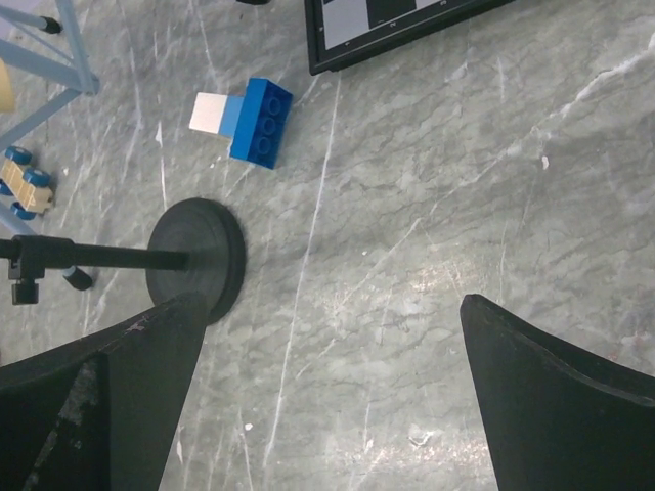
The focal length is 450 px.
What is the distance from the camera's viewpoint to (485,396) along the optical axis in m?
0.119

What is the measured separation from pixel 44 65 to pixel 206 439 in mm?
374

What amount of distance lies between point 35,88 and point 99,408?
0.684 metres

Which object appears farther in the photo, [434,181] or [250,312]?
[250,312]

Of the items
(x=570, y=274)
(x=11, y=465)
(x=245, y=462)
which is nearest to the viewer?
(x=11, y=465)

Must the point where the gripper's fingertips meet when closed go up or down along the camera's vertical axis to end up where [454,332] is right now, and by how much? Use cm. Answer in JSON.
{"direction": "down", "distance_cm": 3.6}

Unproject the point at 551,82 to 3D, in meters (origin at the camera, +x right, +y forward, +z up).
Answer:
(0.132, 0.254, 0.096)

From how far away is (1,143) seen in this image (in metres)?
0.419

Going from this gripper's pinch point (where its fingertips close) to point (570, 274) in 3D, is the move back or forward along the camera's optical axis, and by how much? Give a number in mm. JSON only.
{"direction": "forward", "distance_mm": 91}

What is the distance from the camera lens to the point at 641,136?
0.744 feet

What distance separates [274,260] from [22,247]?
166mm

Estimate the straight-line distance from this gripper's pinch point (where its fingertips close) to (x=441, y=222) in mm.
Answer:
157

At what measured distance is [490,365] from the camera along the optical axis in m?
0.115

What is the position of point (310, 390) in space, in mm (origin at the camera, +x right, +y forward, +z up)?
(-12, 329, -107)

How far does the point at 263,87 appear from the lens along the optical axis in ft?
1.112

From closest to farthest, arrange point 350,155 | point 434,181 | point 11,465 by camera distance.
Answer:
point 11,465 < point 434,181 < point 350,155

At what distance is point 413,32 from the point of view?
0.292 meters

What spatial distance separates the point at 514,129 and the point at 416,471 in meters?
0.222

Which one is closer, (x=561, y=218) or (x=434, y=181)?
(x=561, y=218)

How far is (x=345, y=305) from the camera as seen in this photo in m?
0.318

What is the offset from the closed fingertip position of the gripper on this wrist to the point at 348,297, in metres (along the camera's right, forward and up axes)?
(0.014, 0.168, -0.019)

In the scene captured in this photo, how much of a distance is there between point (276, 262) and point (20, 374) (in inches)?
10.99

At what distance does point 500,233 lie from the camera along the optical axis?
0.862 ft

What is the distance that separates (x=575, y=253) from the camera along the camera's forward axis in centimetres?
23.9

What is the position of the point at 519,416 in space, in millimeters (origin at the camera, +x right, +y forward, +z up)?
(42, 95, -38)

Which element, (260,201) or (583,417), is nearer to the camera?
(583,417)
